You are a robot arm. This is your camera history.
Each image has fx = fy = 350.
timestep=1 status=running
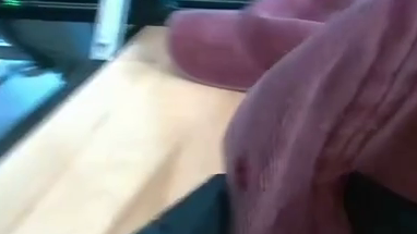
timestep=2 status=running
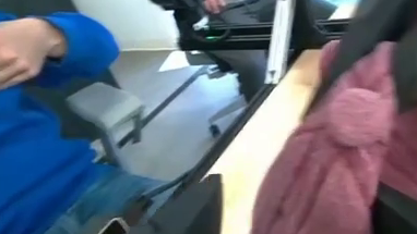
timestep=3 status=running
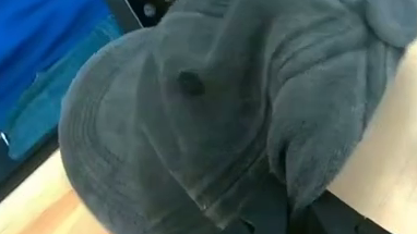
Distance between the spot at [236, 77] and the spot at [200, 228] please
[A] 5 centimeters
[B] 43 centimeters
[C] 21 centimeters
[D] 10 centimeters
A
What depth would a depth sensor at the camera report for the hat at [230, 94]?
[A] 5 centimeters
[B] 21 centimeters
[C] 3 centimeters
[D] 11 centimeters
D
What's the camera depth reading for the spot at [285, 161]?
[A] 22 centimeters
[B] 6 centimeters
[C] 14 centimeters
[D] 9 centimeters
D
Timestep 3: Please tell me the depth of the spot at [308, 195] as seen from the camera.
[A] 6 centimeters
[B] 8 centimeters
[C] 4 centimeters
B
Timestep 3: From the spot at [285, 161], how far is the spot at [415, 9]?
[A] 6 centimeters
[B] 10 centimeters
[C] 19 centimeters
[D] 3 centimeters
A
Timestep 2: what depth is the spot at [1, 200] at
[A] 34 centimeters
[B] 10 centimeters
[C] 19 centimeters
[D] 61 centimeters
D
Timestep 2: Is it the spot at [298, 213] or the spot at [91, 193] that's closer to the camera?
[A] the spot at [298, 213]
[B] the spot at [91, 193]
A
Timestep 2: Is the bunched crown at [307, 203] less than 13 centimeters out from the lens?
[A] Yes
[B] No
A
